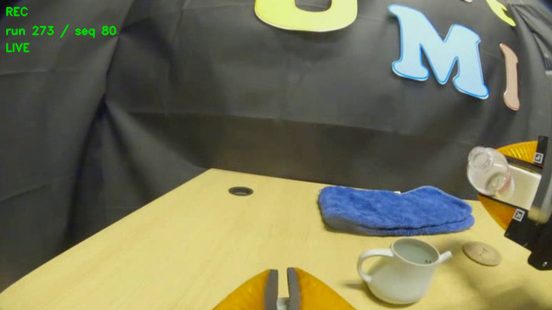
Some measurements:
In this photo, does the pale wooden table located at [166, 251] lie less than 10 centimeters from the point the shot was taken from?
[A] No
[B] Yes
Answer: [A] No
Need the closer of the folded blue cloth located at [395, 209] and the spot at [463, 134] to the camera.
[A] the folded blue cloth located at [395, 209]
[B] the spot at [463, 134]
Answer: [A] the folded blue cloth located at [395, 209]
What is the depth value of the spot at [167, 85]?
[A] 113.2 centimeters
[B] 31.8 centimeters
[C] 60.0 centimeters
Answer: [C] 60.0 centimeters
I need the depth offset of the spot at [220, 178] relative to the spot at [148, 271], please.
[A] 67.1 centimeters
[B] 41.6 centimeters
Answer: [B] 41.6 centimeters
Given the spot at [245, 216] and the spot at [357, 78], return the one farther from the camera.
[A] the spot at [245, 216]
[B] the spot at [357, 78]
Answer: [B] the spot at [357, 78]
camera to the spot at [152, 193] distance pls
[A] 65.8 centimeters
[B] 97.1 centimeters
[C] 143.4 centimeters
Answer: [A] 65.8 centimeters
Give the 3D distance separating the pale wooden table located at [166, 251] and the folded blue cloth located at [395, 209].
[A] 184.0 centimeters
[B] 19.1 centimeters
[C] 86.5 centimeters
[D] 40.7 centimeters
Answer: [D] 40.7 centimeters
